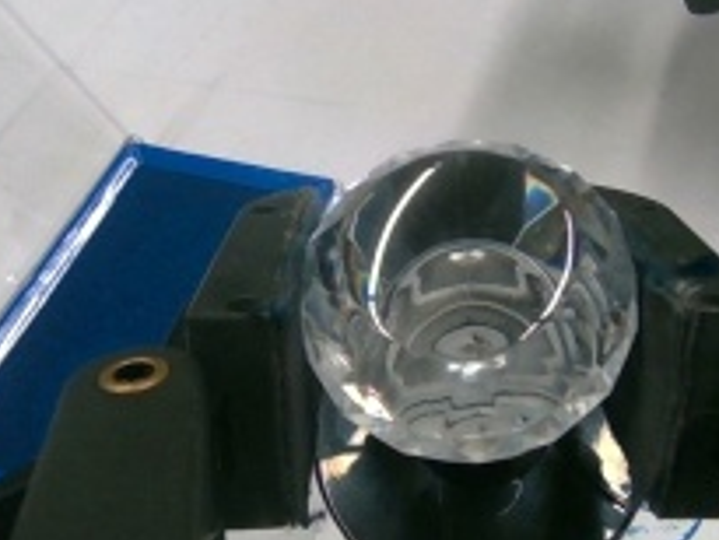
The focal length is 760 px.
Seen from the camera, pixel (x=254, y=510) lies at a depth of 3.3 inches.
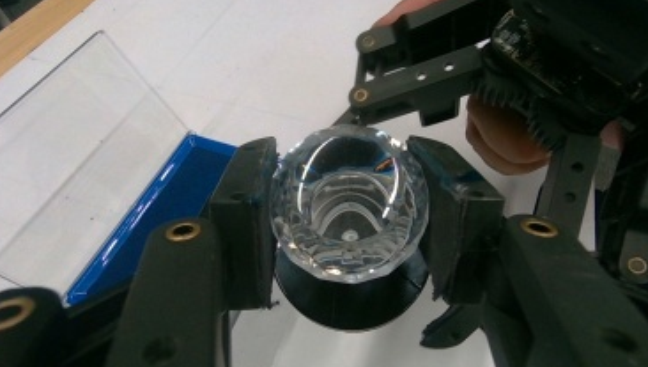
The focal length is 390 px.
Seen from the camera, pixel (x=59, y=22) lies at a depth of 16.5 inches.
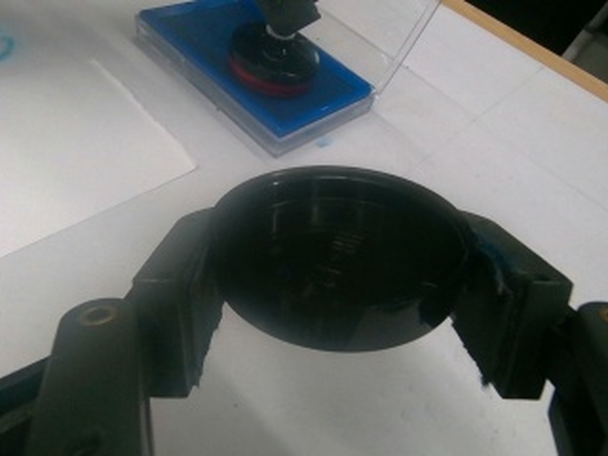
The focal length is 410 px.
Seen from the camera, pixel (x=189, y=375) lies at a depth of 2.8 inches.
